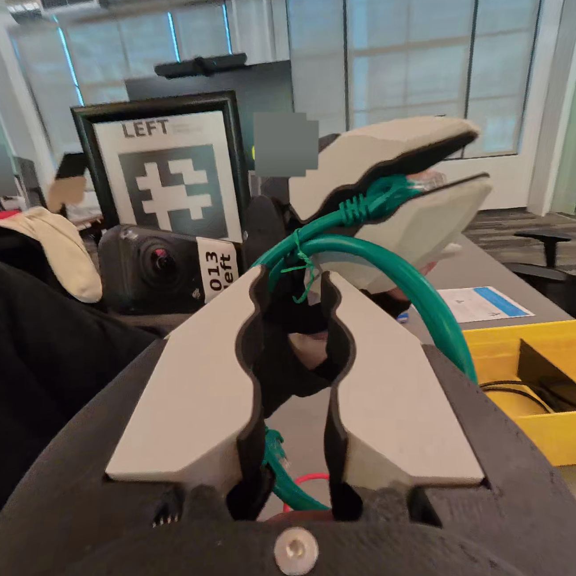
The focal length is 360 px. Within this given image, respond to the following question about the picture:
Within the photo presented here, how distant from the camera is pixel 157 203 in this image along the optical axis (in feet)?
2.007

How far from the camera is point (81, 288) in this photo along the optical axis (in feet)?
4.883

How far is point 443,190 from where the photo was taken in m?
0.115

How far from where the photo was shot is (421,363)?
0.281 ft

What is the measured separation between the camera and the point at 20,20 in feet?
14.235

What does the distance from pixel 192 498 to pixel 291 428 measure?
541 mm

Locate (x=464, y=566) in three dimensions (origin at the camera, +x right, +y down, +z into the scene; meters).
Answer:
(0.024, 0.038, 0.045)

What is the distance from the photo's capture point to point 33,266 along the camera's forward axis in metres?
1.457

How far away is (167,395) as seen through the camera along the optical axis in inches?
3.05

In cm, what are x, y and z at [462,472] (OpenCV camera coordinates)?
(3.1, 3.3, 6.1)

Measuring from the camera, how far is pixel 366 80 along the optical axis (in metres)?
4.763

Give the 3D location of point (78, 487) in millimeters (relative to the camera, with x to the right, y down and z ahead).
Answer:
(-36, 34, 60)

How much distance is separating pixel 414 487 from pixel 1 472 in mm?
354

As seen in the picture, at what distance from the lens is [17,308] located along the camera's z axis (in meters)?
0.334
